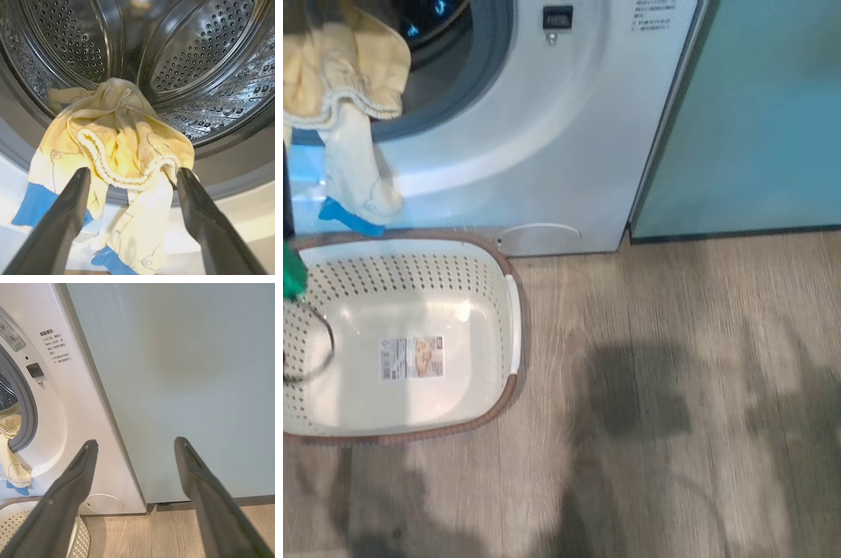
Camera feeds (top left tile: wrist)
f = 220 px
### Am I right that the spot at pixel (125, 265) is closer to the camera than the spot at pixel (20, 212), or not?
no

### how far away is the hanging clothes @ (118, 139) from the camera in this shot
(Unit: centimetres) A rough figure will do.
The camera is 24 centimeters from the hanging clothes @ (118, 139).

### Give me the range from the camera to the spot at pixel (119, 173). (Unit: centimetres) A rough figure will do.
It's about 22 centimeters away.

